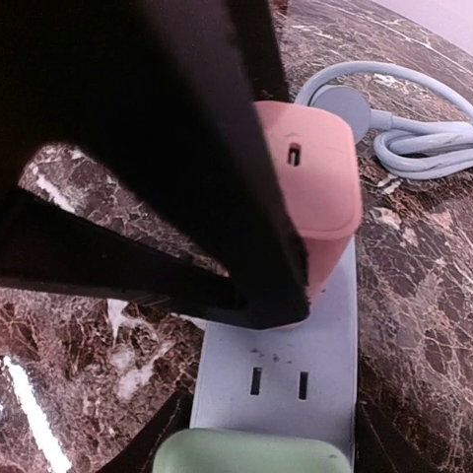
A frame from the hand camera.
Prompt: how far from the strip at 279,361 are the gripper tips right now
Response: 0.8 inches

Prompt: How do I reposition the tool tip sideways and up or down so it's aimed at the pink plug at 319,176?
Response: right 0.4 inches, then up 2.8 inches

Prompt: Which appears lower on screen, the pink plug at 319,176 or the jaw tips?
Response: the jaw tips

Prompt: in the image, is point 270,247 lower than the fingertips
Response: no

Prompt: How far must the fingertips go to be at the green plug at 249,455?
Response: 1.4 inches

